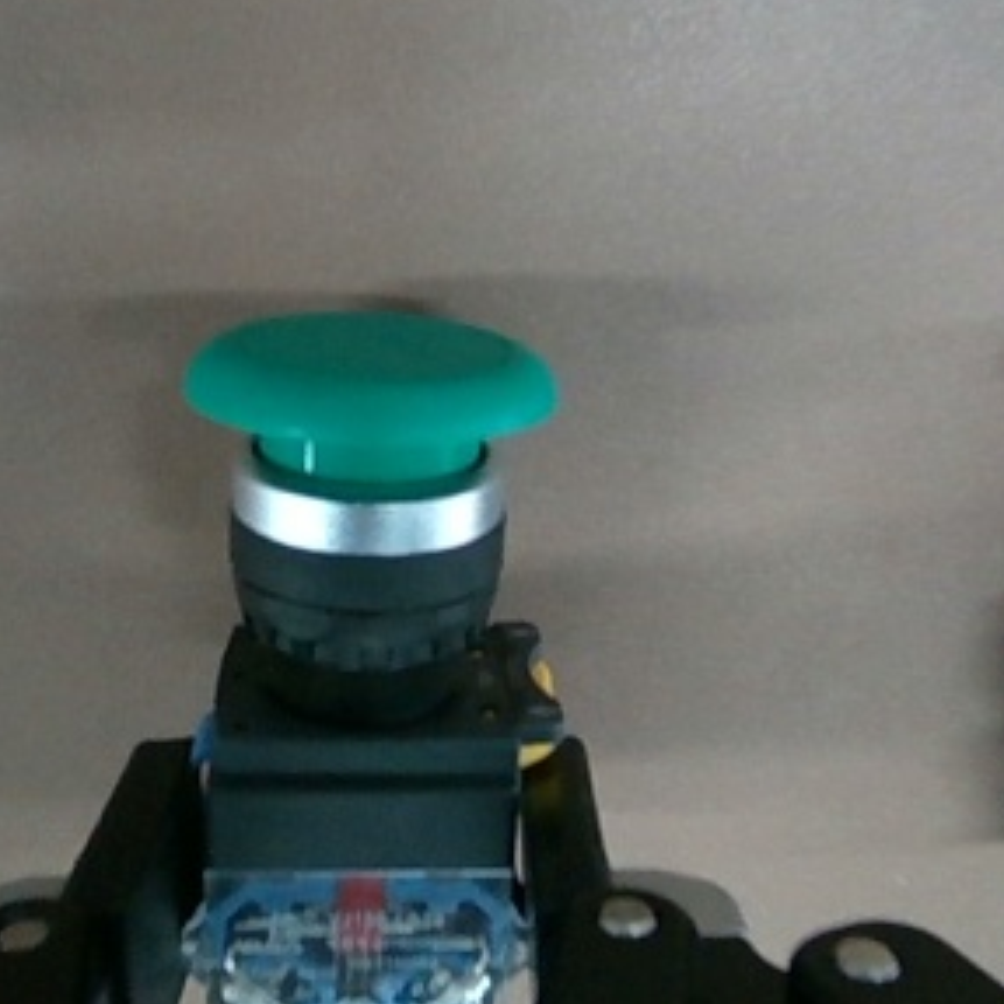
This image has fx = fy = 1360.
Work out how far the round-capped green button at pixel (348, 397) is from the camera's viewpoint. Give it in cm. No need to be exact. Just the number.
13
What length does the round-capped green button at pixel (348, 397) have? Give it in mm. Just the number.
37
